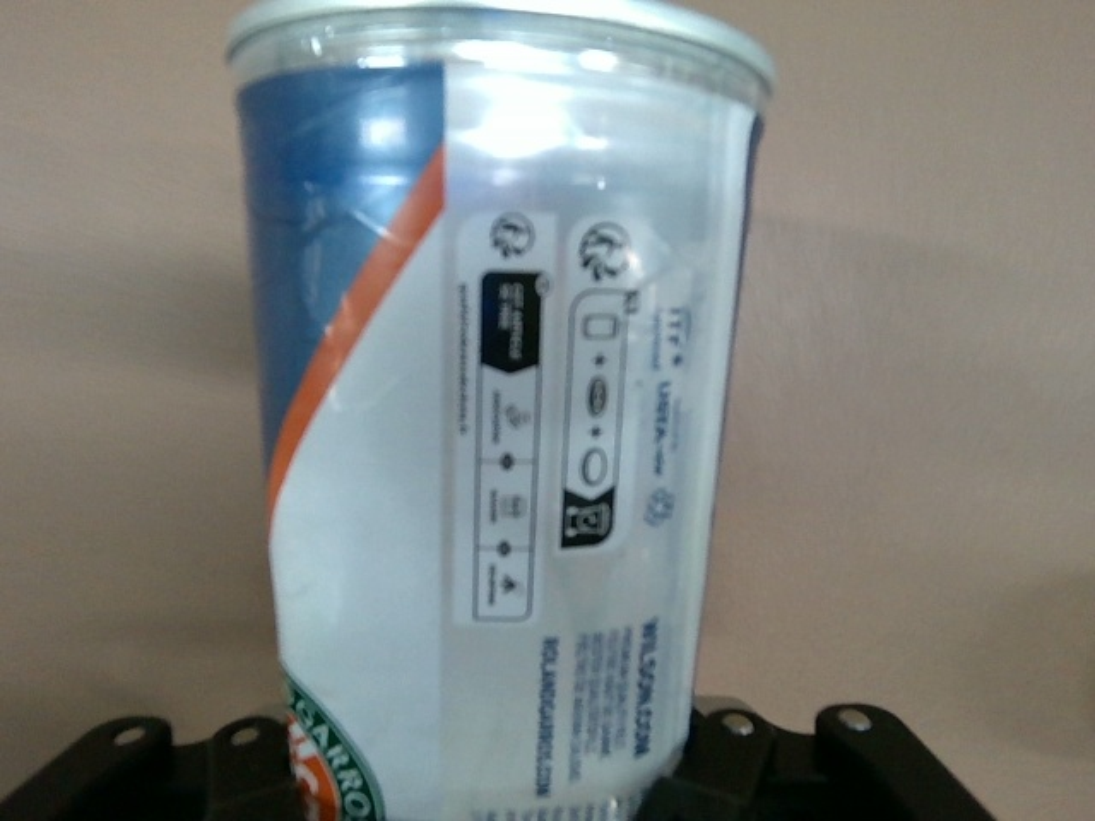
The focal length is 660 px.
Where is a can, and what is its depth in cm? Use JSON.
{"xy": [500, 189], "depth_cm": 7.4}
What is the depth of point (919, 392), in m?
0.194
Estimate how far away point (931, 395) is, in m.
0.194
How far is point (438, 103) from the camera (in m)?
0.072
